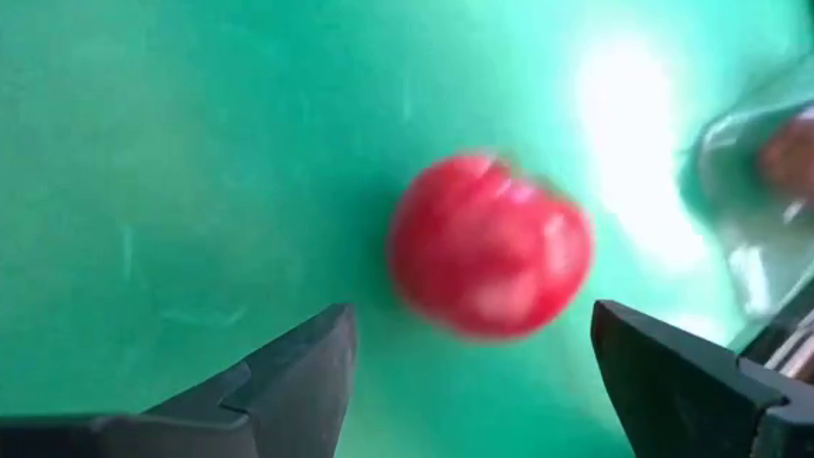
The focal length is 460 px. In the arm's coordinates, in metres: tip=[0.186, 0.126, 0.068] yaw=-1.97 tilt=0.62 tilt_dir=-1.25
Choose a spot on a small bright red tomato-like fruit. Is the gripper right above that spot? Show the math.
Small bright red tomato-like fruit: at (490, 241)
Spot straight below the gripper: (414, 301)
Error right in the picture ≈ 0.017 m
Error up in the picture ≈ 0.019 m
Picture right, in the arm's axes = (cos(yaw), sin(yaw)) = (cos(-1.97), sin(-1.97)) = (-0.389, -0.921)
Picture up, in the arm's axes = (-sin(yaw), cos(yaw)) = (0.921, -0.389)
Move = error right × picture right + error up × picture up = 0.017 × (-0.389, -0.921) + 0.019 × (0.921, -0.389) = (0.011, -0.023) m
Target = tip + move = (0.186, 0.126) + (0.011, -0.023) = (0.197, 0.103) m
Length of the move = √(0.011² + (-0.023)²) = 0.025 m
Lined up (within 0.02 m)? 0.025 ≥ 0.02, so no
